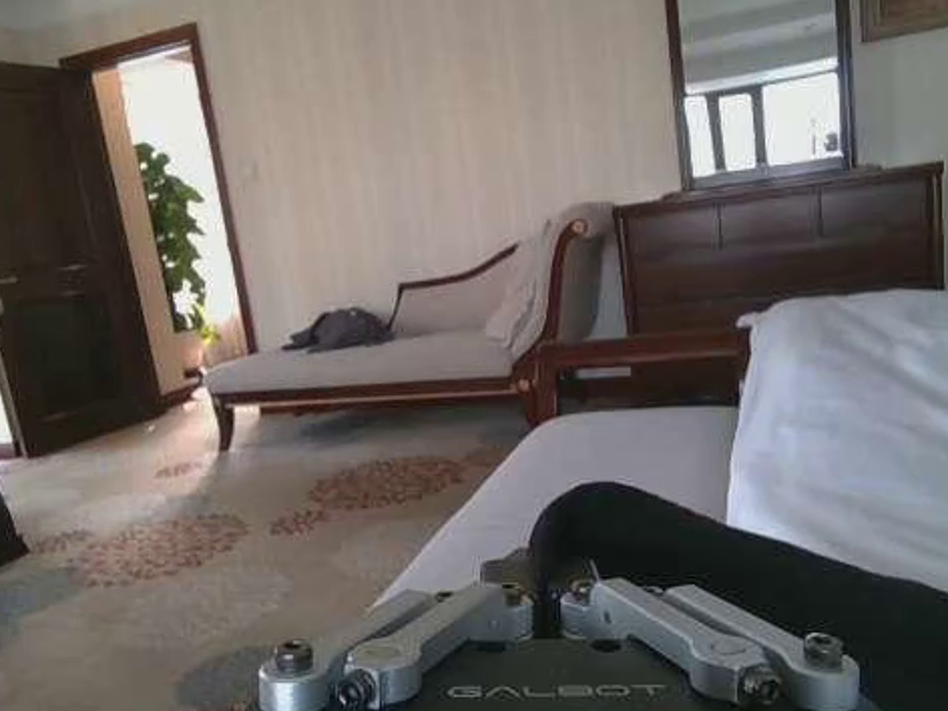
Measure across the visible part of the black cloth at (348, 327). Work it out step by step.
True size: about 45.6 cm
Edge pixels: (294, 335), (384, 323)
Apparent size = sqrt((384 - 294)^2 + (335 - 323)^2) = 91 px
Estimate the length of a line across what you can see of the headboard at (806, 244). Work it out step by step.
True size: about 113.0 cm
Edge pixels: (623, 273), (941, 223)
Apparent size = sqrt((941 - 623)^2 + (273 - 223)^2) = 322 px
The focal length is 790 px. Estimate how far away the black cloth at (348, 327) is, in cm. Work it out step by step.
Distance from the camera = focal length * true size / apparent size = 790 * 45.6 / 91 = 395.9 cm
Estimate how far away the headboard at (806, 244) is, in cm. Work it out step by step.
Distance from the camera = focal length * true size / apparent size = 790 * 113.0 / 322 = 277.2 cm
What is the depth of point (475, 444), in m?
3.204
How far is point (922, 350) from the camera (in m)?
1.053
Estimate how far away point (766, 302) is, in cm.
300.0
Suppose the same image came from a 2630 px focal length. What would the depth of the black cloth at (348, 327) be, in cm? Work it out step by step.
Distance from the camera = focal length * true size / apparent size = 2630 * 45.6 / 91 = 1317.9 cm
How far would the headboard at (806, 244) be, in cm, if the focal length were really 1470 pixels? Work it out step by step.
Distance from the camera = focal length * true size / apparent size = 1470 * 113.0 / 322 = 515.9 cm
